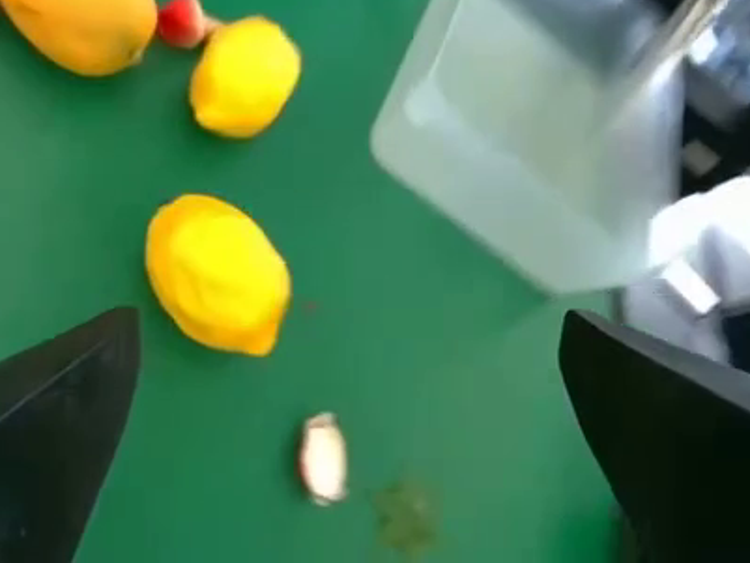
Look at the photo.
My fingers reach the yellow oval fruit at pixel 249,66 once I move 1 inch left, 1 inch up and 8 inches forward.
